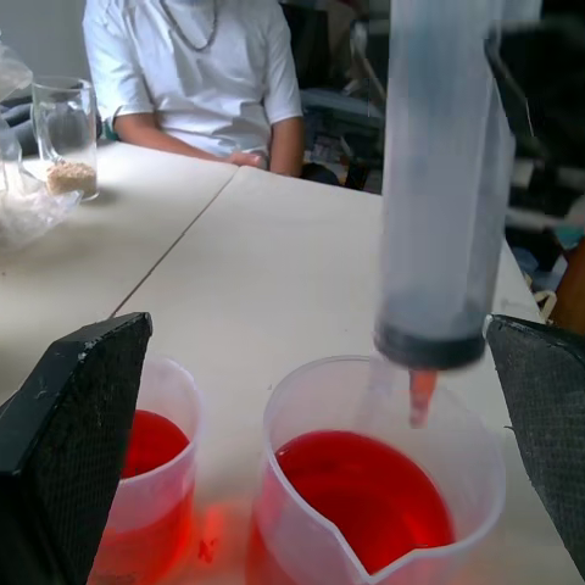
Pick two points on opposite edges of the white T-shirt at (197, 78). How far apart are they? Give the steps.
Real size ~ 41.5 cm
Edges: (93, 78), (295, 78)
Size in pixels = 295 - 93 = 202 px
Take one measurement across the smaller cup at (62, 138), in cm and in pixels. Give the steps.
Real size ~ 6.1 cm
Edges: (37, 138), (96, 138)
Size in pixels = 96 - 37 = 59 px
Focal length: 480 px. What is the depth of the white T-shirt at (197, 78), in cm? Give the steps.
Depth = focal length * real size / size in pixels = 480 * 41.5 / 202 = 98.6 cm
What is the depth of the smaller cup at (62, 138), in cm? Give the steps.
Depth = focal length * real size / size in pixels = 480 * 6.1 / 59 = 49.6 cm
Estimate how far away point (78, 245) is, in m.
0.464
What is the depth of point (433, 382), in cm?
20.6
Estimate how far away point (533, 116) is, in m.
0.145
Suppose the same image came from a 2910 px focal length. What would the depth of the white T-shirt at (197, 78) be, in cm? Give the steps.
Depth = focal length * real size / size in pixels = 2910 * 41.5 / 202 = 597.8 cm
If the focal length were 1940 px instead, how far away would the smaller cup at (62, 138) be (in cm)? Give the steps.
Depth = focal length * real size / size in pixels = 1940 * 6.1 / 59 = 200.6 cm
